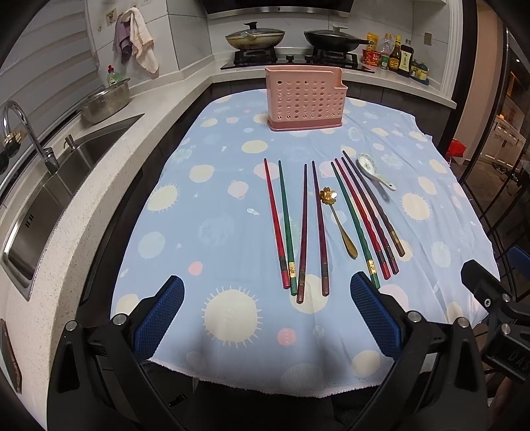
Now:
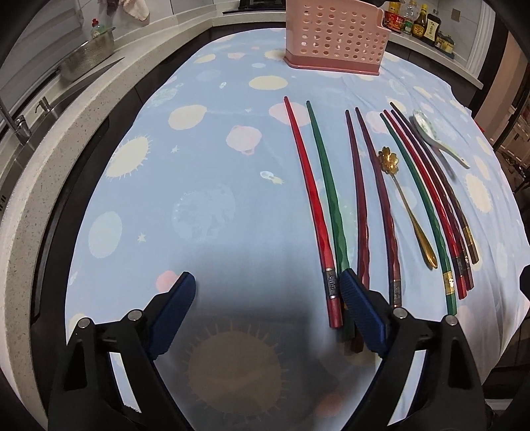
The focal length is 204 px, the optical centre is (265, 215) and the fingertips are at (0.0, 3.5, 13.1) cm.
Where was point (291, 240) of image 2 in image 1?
[264, 243]
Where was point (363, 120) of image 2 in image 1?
[316, 169]
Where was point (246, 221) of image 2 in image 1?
[239, 235]
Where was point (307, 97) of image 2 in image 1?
[279, 157]
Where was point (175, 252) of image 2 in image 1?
[200, 251]
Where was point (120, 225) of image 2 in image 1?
[163, 239]
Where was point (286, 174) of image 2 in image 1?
[261, 209]
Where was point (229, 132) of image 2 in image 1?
[229, 185]
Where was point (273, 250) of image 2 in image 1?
[254, 249]
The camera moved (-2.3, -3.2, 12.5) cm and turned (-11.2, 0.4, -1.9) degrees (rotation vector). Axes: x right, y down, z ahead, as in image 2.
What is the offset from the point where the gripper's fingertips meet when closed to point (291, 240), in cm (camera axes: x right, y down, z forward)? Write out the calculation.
Match in image 1: (264, 243)
Lens distortion: small
Corrected for the turn = (264, 243) rotated by (11.2, -0.4, 1.9) degrees = (262, 203)
Parallax in y = 203 - 240 = -37 px
Pixels from centre = 203 - 215 = -12 px
Depth = (focal length * move down - pixels from centre * move ahead) / parallax = (204 * (-3.2) - (-12) * 12.5) / (-37) = (-652.8 - (-150)) / (-37) = -502.8 / (-37) = 13.6 cm
Right of the camera = (x - centre x) * depth / focal length = (291 - 265) * 13.6 / 204 = 1.7 cm
Down from the camera = (y - centre y) * depth / focal length = (240 - 215) * 13.6 / 204 = 1.7 cm
From the fingertips = (right, down, depth) - fingertips = (1.7, 1.7, 13.6) - (0.0, 3.5, 13.1) = (1.7, -1.8, 0.5) cm
Between the fingers? maybe
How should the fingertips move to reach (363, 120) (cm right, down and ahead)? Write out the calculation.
Match in image 1: (316, 169)
Lens distortion: too large to triangulate
Depth by eye: about 19.9 cm
Right of the camera: about 11.4 cm
Down from the camera: about -11.1 cm
From the fingertips = (right, down, depth) - fingertips = (11.4, -11.1, 19.9) - (0.0, 3.5, 13.1) = (11.4, -14.6, 6.8) cm
Between the fingers? no
